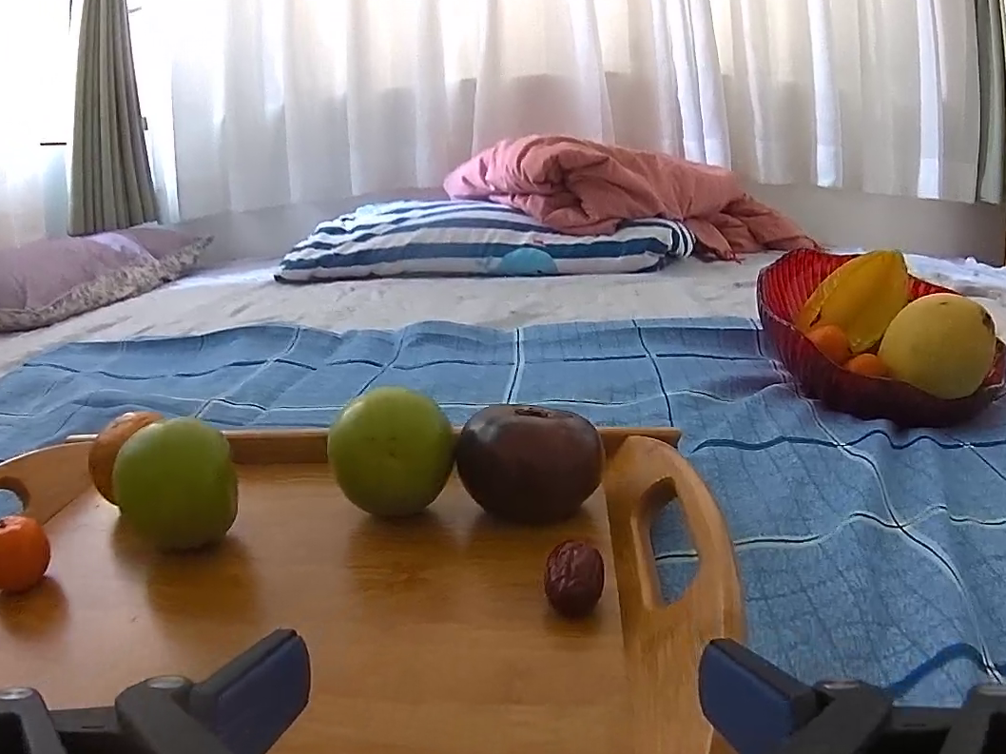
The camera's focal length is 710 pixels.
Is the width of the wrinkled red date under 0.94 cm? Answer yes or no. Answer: No.
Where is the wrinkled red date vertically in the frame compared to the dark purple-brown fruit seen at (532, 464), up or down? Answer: Down.
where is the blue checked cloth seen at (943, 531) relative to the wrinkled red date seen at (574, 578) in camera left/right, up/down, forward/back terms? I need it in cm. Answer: 17.3 cm right, 1.0 cm up, 3.5 cm forward.
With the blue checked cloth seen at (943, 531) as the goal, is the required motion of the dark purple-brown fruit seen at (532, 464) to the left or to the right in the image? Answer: Right.
